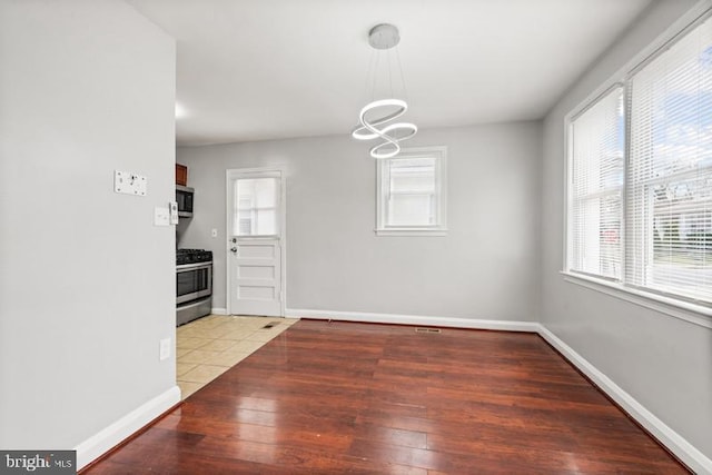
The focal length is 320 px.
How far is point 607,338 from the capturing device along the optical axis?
2.43 m

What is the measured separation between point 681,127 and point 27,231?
3391mm

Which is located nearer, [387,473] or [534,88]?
[387,473]

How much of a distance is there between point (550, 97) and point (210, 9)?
322cm

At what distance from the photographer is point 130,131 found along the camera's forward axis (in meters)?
1.93

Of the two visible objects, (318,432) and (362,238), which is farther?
(362,238)

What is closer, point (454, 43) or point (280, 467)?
point (280, 467)

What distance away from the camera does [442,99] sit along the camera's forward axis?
3.36m

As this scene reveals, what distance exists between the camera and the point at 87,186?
1.68 meters

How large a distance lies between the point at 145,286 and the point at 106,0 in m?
1.67

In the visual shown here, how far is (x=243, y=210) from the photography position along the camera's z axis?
4.84m

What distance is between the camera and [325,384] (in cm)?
258

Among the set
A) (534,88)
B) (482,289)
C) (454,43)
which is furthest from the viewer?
(482,289)

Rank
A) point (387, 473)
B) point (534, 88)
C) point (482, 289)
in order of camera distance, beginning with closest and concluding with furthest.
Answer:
point (387, 473) < point (534, 88) < point (482, 289)

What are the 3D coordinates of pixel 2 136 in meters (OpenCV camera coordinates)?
(-1.49, -0.43, 1.34)

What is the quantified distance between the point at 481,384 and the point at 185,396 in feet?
7.62

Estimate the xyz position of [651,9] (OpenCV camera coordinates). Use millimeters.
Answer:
(1826, -1410, 1959)

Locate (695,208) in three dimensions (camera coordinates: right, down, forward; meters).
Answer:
(1.83, -0.16, 1.71)

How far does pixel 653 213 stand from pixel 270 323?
163 inches

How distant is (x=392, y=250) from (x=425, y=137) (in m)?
1.59

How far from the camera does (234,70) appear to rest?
2.77 m

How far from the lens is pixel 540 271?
397cm

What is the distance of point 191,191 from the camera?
16.1 ft
